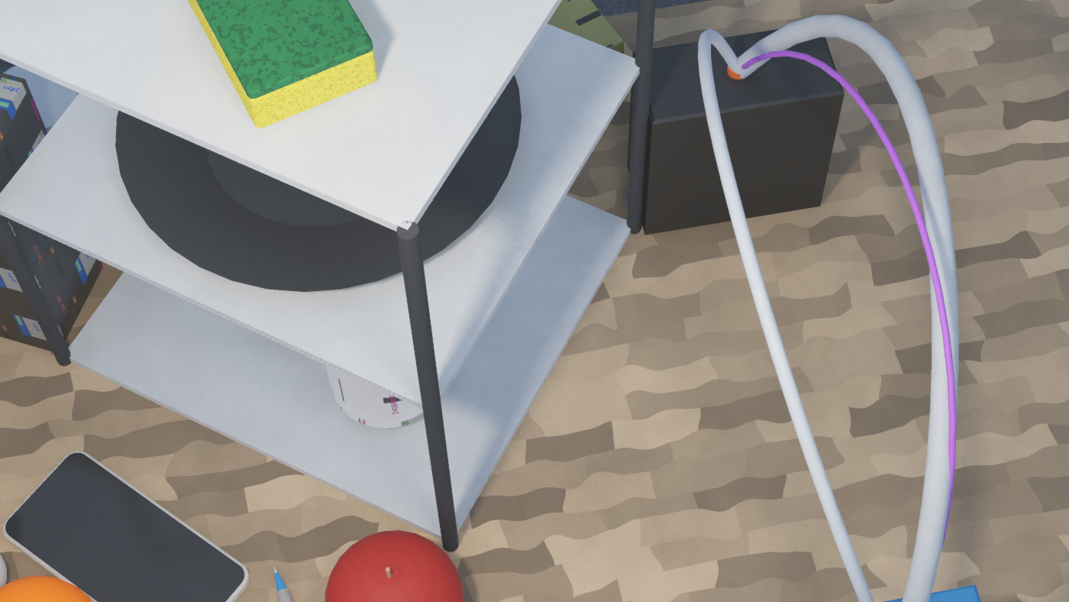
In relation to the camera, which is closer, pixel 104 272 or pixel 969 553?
pixel 969 553

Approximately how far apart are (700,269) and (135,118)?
40.5 centimetres

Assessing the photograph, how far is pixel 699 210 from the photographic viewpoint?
1282 millimetres

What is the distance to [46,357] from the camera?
4.122 feet

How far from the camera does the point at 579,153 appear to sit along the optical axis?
1106mm

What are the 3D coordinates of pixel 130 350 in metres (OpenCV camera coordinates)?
(-0.272, 0.033, 1.252)

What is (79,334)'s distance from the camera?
1.259m

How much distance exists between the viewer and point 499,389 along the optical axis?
1232 mm

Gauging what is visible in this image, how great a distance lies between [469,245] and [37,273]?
30.6 cm

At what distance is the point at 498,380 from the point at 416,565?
0.180 m

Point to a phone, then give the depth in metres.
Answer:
(118, 540), 1.179 metres

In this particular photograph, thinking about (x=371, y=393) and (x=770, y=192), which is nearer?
(x=371, y=393)

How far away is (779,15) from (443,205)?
1.413 ft

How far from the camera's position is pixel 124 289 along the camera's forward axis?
1.276 metres

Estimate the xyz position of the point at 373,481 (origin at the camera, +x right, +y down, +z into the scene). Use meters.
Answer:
(-0.105, 0.117, 1.200)

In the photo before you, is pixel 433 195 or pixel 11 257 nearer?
pixel 433 195

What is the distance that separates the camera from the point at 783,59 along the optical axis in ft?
3.956

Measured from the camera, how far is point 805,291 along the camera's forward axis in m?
1.274
